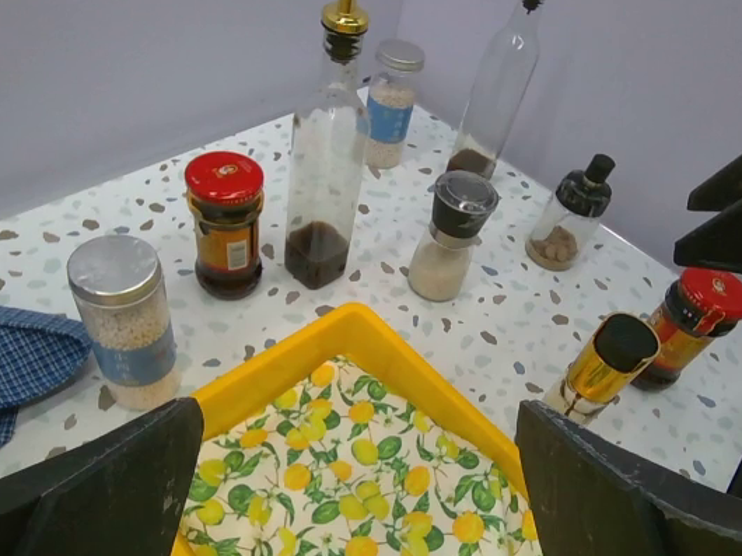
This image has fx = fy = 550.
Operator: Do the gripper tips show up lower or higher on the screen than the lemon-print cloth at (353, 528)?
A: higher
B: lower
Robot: A
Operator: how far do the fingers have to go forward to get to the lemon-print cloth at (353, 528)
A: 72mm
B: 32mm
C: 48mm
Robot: A
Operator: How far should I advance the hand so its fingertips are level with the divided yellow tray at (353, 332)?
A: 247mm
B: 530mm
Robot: A
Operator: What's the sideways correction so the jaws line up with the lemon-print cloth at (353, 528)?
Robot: left by 17mm
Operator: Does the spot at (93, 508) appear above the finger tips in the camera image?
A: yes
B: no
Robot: B
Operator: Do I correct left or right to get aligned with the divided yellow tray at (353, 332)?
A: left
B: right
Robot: A
